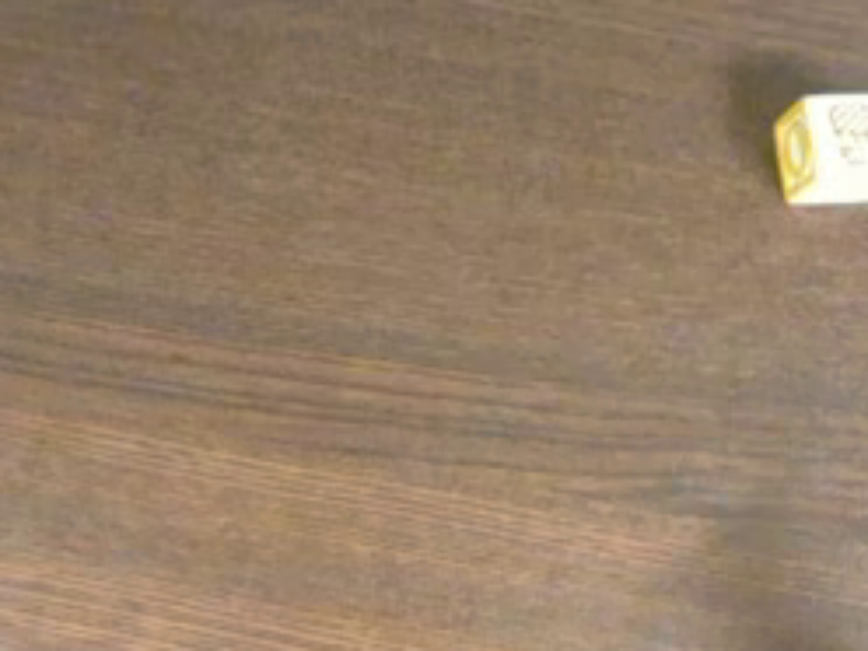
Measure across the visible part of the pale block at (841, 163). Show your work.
True span ≈ 3.8 cm
Opposite edges: (841, 92), (841, 204)
Span in the image = 204 − 92 = 112 px
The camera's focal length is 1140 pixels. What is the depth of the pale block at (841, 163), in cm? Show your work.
Depth = focal length × true span / span in the image = 1140 × 3.8 / 112 = 38.7 cm
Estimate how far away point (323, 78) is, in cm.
41.7
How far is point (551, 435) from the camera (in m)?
0.38
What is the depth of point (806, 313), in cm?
39.0
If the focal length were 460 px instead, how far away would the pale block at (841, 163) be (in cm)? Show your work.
Depth = focal length × true span / span in the image = 460 × 3.8 / 112 = 15.6 cm
